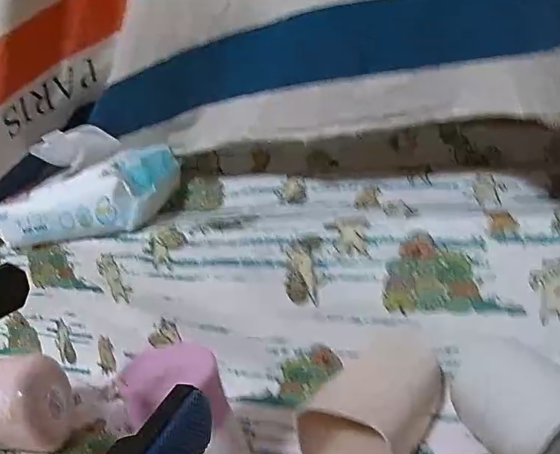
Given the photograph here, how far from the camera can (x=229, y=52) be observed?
1.327 feet

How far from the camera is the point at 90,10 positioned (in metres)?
0.425

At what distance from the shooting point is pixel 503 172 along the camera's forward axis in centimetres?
40.2

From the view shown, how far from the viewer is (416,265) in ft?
1.090

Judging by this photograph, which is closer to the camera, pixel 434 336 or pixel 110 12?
pixel 434 336

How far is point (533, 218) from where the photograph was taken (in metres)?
0.308

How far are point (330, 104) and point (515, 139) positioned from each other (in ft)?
0.704

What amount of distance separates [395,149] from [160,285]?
277mm

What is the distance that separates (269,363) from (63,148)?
30.6cm

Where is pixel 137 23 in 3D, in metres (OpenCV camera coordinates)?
(-0.147, -0.193, 0.397)

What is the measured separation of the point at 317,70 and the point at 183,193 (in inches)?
8.33

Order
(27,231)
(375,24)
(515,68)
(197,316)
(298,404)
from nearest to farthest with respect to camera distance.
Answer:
(515,68)
(375,24)
(298,404)
(197,316)
(27,231)

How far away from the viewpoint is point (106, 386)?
439 millimetres

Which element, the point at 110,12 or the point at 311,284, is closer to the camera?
the point at 311,284

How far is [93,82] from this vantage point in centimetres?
46.6

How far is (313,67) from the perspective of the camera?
36.5 centimetres

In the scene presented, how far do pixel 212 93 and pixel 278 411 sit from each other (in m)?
0.301

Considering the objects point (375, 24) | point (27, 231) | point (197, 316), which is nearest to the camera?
point (375, 24)

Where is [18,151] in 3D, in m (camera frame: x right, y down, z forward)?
(-0.298, -0.085, 0.446)

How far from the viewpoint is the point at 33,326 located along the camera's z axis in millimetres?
499

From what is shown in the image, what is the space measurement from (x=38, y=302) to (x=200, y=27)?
1.140ft

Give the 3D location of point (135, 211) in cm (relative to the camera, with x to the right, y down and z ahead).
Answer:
(-13.5, -1.6, 40.7)
